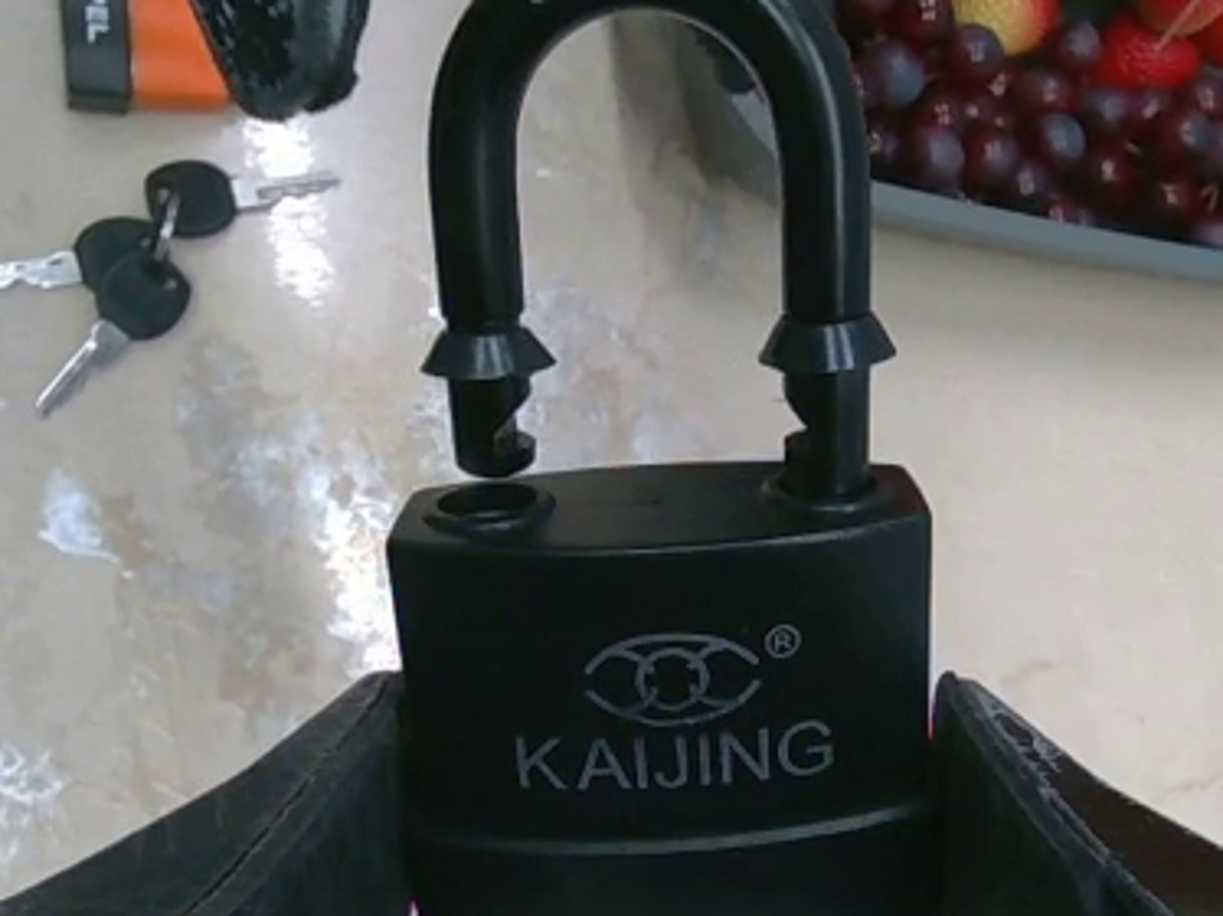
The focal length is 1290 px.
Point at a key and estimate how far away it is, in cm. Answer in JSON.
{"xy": [138, 302], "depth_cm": 35.1}
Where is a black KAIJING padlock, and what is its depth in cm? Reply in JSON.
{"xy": [671, 659], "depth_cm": 12.1}
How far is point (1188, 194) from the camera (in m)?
0.45
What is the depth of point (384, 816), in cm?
10.0
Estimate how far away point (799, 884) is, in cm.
12.8
